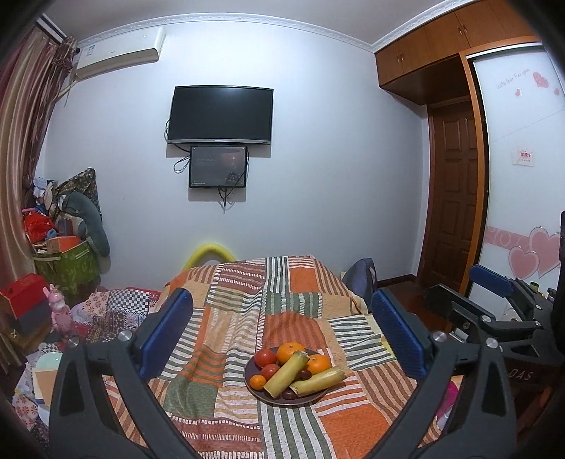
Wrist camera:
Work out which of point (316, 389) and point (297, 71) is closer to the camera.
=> Point (316, 389).
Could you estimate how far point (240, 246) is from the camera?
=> About 1.56 metres.
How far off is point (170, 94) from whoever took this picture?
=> About 1.19 metres.
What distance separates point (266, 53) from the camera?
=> About 1.30 metres.
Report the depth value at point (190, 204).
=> About 1.40 metres.
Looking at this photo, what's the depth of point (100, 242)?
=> About 1.14 metres.
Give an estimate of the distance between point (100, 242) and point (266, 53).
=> About 1.90 metres.
